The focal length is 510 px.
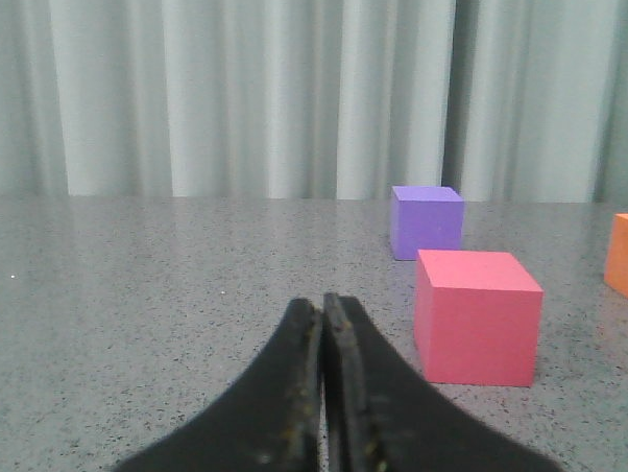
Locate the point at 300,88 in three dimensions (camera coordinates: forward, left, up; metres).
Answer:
(0.695, 0.018, 0.203)

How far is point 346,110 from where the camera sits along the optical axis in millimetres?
685

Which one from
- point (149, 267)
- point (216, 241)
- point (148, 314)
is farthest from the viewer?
point (216, 241)

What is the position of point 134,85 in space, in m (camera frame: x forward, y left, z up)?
(0.711, 0.250, 0.210)

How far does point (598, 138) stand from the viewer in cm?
68.8

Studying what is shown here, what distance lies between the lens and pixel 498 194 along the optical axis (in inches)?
28.94

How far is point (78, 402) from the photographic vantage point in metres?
0.286

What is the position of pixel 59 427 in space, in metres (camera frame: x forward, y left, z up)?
(0.267, 0.128, -0.096)

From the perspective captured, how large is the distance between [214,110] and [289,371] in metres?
0.671

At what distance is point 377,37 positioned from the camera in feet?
2.188

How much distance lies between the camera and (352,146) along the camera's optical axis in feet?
2.296

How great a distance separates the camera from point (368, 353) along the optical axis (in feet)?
0.297

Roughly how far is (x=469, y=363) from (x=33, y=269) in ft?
1.248

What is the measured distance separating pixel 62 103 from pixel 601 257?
2.204ft

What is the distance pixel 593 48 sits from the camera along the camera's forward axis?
2.142 feet

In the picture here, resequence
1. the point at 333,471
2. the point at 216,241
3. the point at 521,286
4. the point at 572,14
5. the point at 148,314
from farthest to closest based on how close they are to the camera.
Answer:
1. the point at 572,14
2. the point at 216,241
3. the point at 148,314
4. the point at 521,286
5. the point at 333,471

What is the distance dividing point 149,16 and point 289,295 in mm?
468

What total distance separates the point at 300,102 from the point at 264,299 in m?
0.375

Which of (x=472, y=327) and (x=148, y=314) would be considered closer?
(x=472, y=327)

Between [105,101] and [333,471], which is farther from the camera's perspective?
[105,101]

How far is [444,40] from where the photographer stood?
2.138 feet

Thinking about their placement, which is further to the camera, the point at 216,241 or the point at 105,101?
the point at 105,101

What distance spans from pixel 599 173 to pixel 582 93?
0.410 feet
